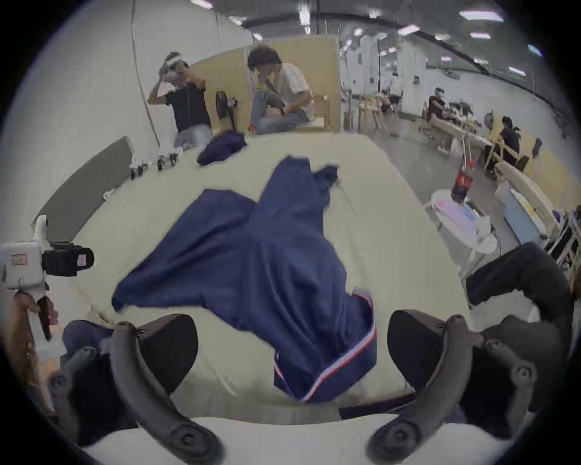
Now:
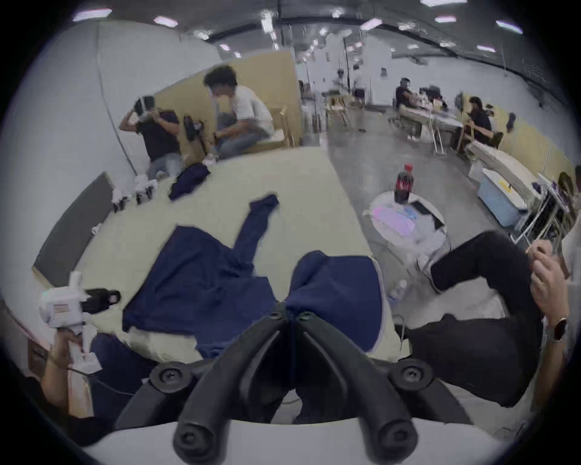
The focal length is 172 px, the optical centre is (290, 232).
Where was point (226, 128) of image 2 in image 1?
[265, 105]
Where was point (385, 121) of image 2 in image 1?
[416, 130]
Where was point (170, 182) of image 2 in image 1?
[198, 150]
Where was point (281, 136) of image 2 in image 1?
[322, 123]
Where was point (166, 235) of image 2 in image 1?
[191, 199]
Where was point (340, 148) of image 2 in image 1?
hidden
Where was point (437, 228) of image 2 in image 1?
[491, 231]
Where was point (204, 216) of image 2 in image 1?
[243, 181]
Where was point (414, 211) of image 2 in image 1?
[472, 211]
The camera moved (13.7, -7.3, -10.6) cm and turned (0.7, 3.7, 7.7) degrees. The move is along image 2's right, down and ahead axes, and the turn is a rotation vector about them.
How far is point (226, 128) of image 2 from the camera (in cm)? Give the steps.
In image 1: (265, 105)
Lens distortion: too large to triangulate
Depth by eye ~ 129.5 cm
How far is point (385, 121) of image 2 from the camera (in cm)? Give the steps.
In image 1: (416, 130)
Lens distortion: too large to triangulate
Depth by eye ~ 338.9 cm
